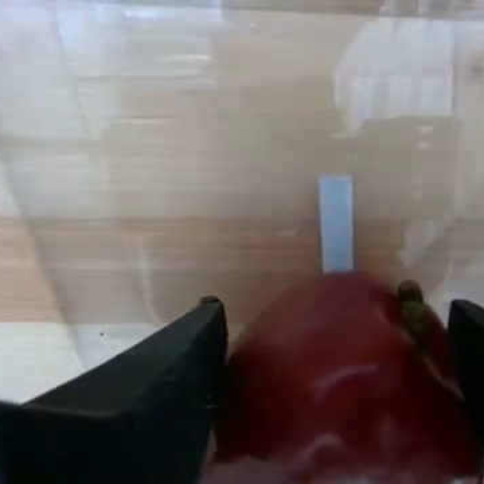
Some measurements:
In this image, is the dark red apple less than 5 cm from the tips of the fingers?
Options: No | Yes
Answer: Yes
